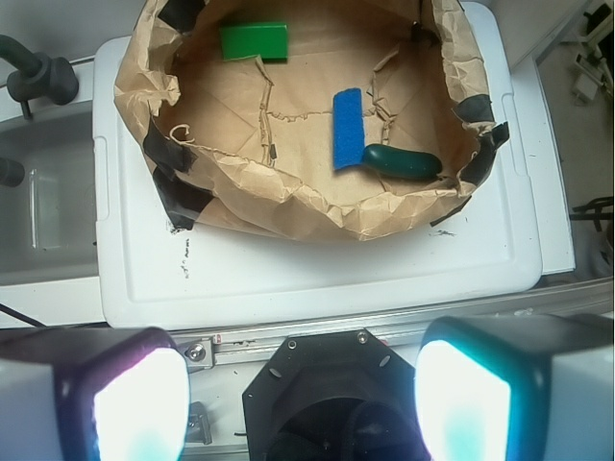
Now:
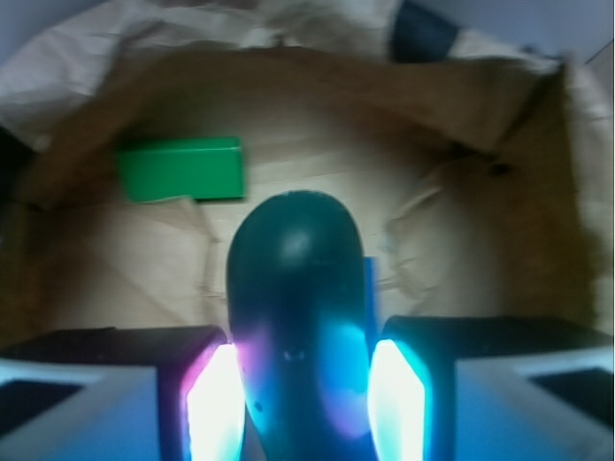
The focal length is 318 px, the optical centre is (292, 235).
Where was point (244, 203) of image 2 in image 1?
[288, 64]
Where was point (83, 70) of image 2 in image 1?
out of view
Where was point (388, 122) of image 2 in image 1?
[374, 21]
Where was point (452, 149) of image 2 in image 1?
[411, 38]
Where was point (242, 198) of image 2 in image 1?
[287, 60]
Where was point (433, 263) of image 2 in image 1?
[397, 102]
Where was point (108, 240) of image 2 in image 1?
[210, 81]
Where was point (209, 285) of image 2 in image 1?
[267, 108]
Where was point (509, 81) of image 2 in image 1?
out of view
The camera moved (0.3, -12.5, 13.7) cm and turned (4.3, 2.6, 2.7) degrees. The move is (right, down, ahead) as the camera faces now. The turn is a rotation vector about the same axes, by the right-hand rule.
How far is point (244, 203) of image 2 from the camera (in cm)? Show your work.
Same point in image 1: (288, 64)
Lens distortion: small
Corrected for the turn = (288, 64) rotated by (-4.3, -2.6, -2.7) degrees = (267, 94)
Parallax in y = 94 - 203 = -109 px
Pixels from centre = 94 - 235 = -141 px
Depth = (focal length × move down - pixels from centre × move ahead) / parallax = (318 × (-12.5) - (-141) × 13.7) / (-109) = (-3975 - (-1931.7)) / (-109) = -2043.3 / (-109) = 18.7 cm
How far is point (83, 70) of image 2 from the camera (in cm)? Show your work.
Same point in image 1: out of view, so can't triangulate
Depth ≈ 9.7 cm
